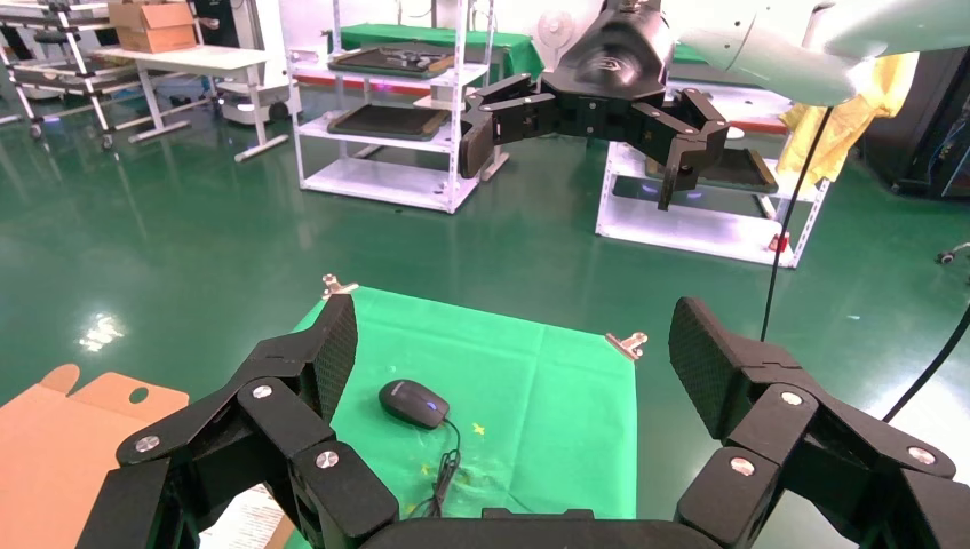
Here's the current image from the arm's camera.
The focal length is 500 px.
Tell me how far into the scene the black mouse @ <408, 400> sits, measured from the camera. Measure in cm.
~69.5 centimeters.
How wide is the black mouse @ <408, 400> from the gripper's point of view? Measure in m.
~0.053 meters.
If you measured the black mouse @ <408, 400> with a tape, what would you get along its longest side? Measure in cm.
~9.9 centimeters.
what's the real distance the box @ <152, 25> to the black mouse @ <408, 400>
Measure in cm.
~354.7 centimeters.
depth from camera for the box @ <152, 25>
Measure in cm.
~306.7 centimeters.
